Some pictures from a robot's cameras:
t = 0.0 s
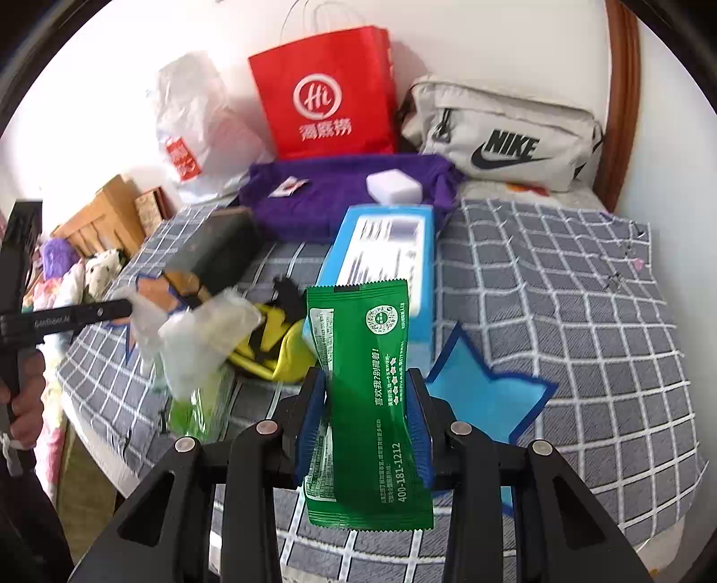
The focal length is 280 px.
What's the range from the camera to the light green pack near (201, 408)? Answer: around 19 centimetres
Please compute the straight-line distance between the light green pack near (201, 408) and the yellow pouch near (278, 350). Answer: around 9 centimetres
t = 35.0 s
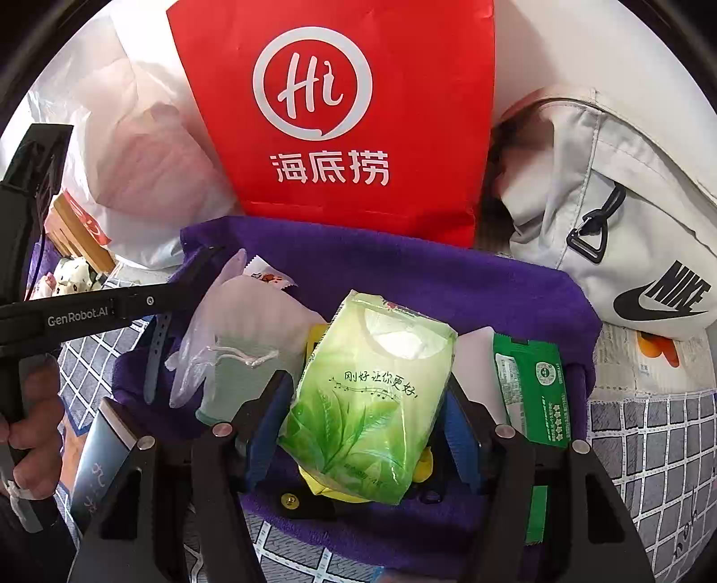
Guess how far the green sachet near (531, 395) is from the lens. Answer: around 13 centimetres
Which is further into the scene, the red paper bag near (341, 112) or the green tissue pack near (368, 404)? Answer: the red paper bag
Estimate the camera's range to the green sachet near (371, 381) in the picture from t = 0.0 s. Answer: around 11 centimetres
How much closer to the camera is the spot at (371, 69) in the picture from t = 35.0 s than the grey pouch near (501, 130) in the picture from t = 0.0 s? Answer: 21 centimetres
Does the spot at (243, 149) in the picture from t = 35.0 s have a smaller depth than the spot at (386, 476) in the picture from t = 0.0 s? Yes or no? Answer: no
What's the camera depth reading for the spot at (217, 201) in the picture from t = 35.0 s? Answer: around 25 centimetres
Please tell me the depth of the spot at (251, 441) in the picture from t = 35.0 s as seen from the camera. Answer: around 7 centimetres
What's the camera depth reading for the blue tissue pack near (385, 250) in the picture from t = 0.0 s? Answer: around 23 centimetres
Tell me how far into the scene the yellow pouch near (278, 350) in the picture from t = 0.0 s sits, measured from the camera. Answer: around 22 centimetres
